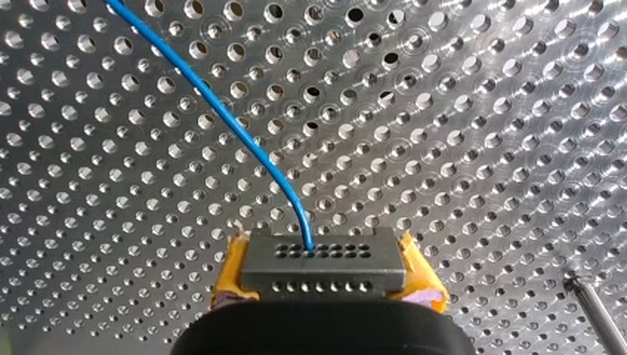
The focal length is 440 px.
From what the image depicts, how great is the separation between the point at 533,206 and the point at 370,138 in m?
0.107

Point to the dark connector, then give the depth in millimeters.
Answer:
(323, 261), 112 millimeters

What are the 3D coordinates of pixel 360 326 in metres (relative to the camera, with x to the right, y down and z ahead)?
(0.008, 0.024, 0.078)

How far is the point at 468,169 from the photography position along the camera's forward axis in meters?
0.257

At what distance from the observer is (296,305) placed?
0.274 ft

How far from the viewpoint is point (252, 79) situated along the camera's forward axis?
0.239 metres

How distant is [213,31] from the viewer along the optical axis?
229 millimetres

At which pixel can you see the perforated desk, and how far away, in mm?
(479,111), 238 mm

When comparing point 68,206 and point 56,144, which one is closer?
point 56,144

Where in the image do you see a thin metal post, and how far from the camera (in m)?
(590, 305), 0.275 m

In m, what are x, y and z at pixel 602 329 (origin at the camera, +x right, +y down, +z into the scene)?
(0.167, 0.081, 0.260)

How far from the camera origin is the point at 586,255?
0.922 ft

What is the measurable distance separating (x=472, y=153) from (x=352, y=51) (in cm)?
9.0

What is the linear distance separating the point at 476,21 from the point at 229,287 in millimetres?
178

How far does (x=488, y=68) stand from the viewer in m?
0.226

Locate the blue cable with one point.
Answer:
[253,151]

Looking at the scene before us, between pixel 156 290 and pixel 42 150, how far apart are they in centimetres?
12.4

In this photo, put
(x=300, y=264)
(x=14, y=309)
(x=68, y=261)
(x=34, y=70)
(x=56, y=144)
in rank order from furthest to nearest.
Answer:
(x=14, y=309) → (x=68, y=261) → (x=56, y=144) → (x=34, y=70) → (x=300, y=264)

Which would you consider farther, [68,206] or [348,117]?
[68,206]

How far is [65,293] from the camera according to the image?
339 mm

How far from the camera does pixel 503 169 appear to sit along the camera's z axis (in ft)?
0.836
